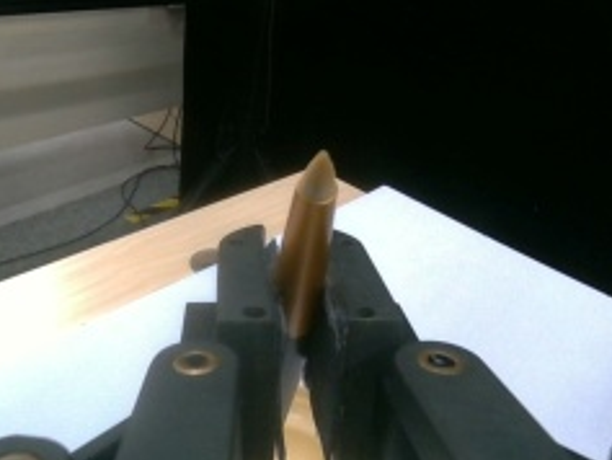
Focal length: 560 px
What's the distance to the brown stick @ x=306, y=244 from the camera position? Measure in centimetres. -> 8.5
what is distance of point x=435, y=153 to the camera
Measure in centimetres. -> 119.7
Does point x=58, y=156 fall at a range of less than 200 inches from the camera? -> yes
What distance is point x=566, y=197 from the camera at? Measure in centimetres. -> 104.2
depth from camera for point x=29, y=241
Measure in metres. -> 1.569
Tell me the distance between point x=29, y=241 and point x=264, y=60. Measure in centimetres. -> 85.8
